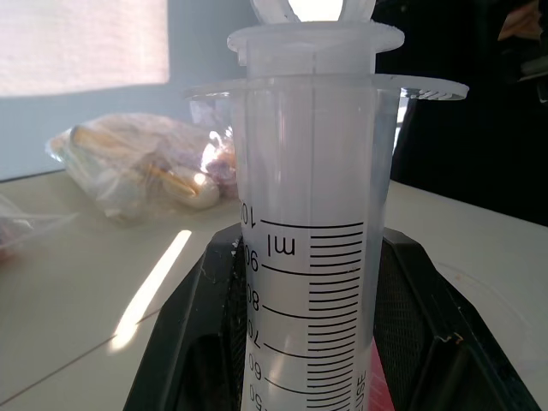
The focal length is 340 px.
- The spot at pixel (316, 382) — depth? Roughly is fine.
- Looks like 82 mm.
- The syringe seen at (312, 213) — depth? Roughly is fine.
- Looks like 71 mm.
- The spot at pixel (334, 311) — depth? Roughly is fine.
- Looks like 77 mm.
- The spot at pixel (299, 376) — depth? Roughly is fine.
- Looks like 83 mm.
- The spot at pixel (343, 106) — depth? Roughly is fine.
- Looks like 66 mm.
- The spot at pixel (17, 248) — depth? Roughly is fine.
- Looks like 354 mm.
